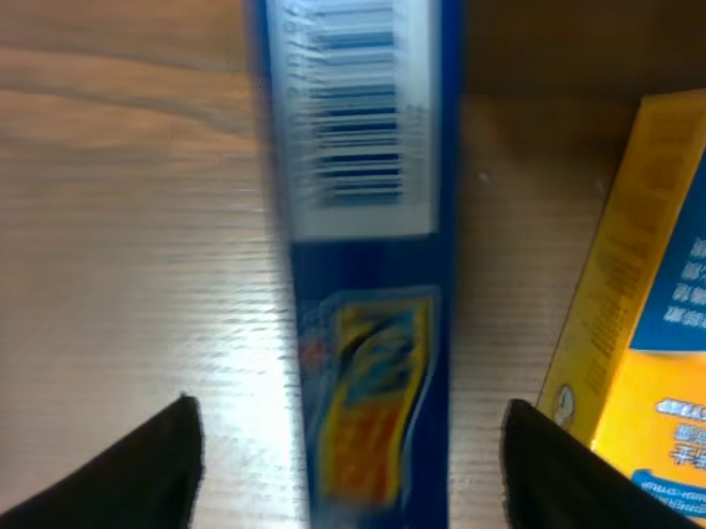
<question>What's the distance to the spot at pixel (18,228) from the camera position? (in cm) Use a full sentence.</question>
<answer>Judging by eye, the spot at pixel (18,228) is 17.4 cm from the camera.</answer>
<question>Could you estimate how much farther the spot at pixel (93,444) is from the camera than the spot at pixel (565,106)? (in cm) Use a full sentence.</question>
<answer>With the spot at pixel (565,106) set to zero depth, the spot at pixel (93,444) sits at 4.7 cm.</answer>
<question>quick check: the spot at pixel (94,334) or the spot at pixel (516,50) closer to cam? Use a full sentence.</question>
<answer>Of the two, the spot at pixel (94,334) and the spot at pixel (516,50), the one nearest the camera is the spot at pixel (516,50).</answer>
<question>Work out how far the spot at pixel (215,301) is from the camera's viewpoint. (in cm) Use a full sentence.</question>
<answer>In camera coordinates, the spot at pixel (215,301) has a depth of 17.6 cm.</answer>
<question>How distant is the spot at pixel (516,50) from the spot at pixel (18,228)? (in cm) Use a full sentence.</question>
<answer>The vector from the spot at pixel (18,228) to the spot at pixel (516,50) has a length of 18.4 cm.</answer>
